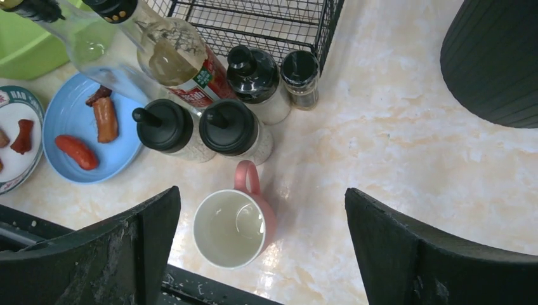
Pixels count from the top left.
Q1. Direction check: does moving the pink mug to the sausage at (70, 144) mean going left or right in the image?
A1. left

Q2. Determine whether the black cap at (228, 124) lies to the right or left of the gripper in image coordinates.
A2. left

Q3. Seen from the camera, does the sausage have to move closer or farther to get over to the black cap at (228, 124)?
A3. closer

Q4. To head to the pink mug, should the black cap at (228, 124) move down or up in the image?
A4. down

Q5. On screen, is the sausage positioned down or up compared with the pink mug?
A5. up

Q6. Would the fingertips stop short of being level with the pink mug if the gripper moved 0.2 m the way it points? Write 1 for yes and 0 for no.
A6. 0

